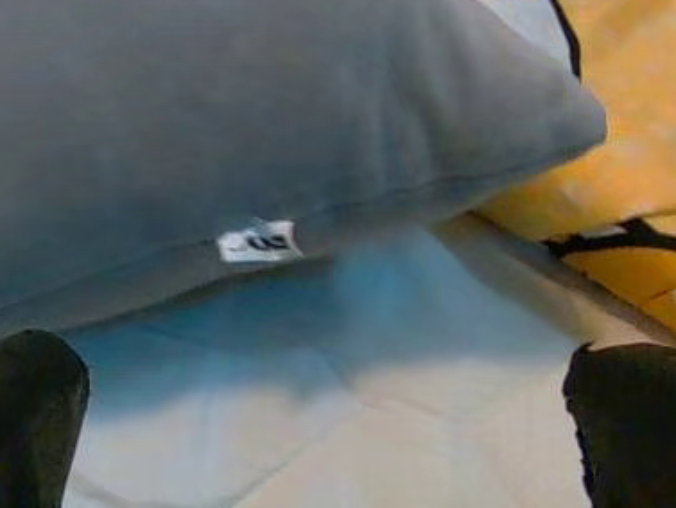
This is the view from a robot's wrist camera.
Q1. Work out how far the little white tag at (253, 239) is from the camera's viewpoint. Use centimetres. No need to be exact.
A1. roughly 22 centimetres

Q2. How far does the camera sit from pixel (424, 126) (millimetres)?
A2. roughly 216 millimetres

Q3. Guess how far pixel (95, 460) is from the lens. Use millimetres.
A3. roughly 261 millimetres

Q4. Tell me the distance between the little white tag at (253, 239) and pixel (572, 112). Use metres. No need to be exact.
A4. roughly 0.10 metres

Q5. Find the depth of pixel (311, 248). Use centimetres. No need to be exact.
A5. roughly 23 centimetres

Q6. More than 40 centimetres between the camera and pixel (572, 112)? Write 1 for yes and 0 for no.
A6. 0

